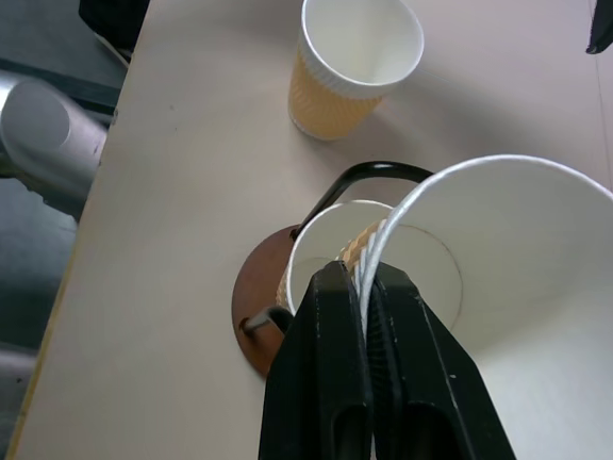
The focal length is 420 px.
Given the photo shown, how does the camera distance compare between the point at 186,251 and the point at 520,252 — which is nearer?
the point at 520,252

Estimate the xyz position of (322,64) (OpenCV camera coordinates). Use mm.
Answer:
(9, -91, 230)

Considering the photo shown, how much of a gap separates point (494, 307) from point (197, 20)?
0.931 feet

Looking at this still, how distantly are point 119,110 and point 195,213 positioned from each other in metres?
0.087

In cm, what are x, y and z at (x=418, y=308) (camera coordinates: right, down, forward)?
(1.9, 1.3, 7.2)

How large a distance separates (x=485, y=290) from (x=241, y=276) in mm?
157

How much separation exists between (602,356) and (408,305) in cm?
6.6

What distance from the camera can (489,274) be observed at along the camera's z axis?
13.6cm

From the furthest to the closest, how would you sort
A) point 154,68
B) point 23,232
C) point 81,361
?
point 23,232, point 154,68, point 81,361

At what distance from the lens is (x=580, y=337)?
109 mm

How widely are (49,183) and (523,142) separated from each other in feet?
1.432

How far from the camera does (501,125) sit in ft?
1.137

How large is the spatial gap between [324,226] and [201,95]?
0.162 m

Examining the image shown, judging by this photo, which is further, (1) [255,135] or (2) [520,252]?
(1) [255,135]

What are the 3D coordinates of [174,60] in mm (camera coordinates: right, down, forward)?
(-93, -120, 293)

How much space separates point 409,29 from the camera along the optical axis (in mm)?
249

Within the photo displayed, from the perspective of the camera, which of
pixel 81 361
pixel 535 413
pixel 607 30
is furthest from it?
pixel 81 361

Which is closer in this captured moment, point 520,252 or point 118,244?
point 520,252

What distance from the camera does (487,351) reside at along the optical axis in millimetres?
133

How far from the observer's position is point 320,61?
23.0 cm

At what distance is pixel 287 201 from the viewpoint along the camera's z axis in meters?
0.286

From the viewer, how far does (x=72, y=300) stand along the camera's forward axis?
0.789 feet

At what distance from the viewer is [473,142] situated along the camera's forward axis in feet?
1.092
